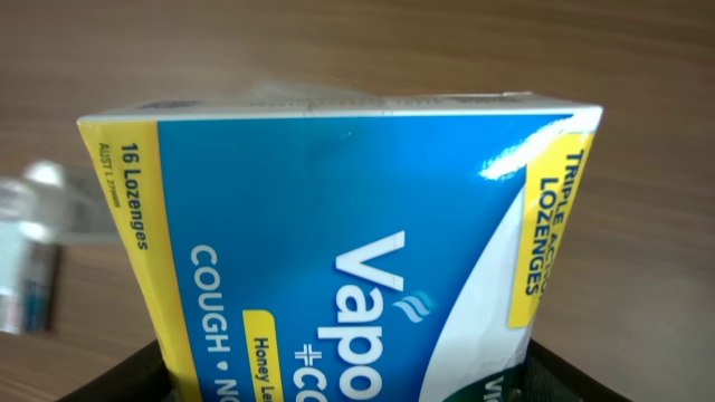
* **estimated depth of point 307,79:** 0.331 meters
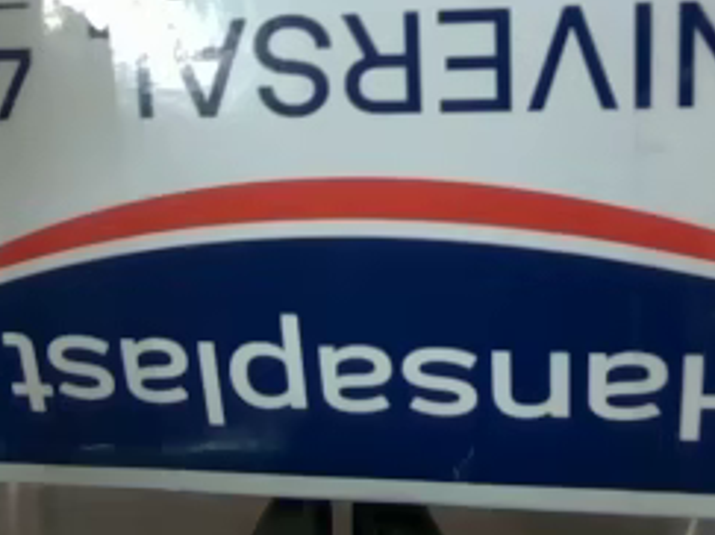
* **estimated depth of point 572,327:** 0.072 meters
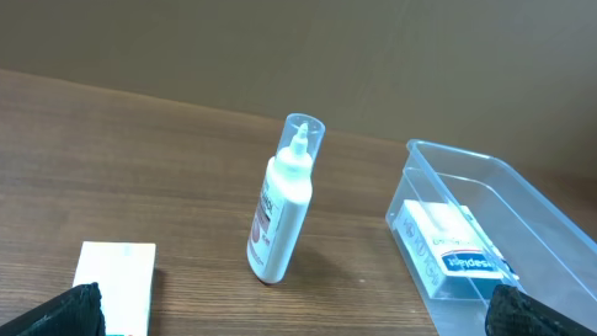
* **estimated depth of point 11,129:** 0.416 meters
